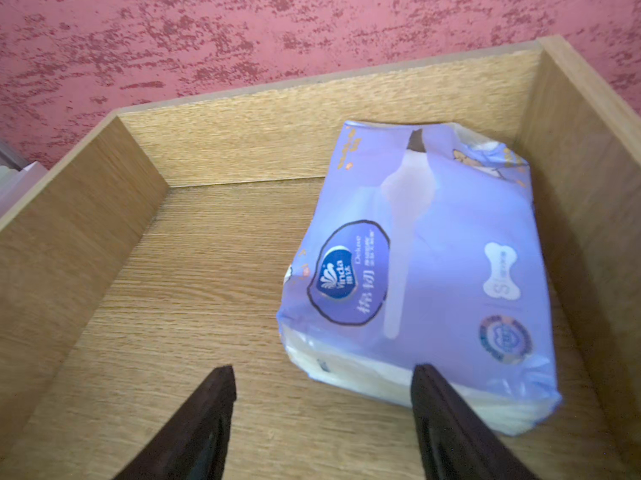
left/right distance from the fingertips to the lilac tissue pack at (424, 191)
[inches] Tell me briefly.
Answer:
Estimate: 2 inches to the right.
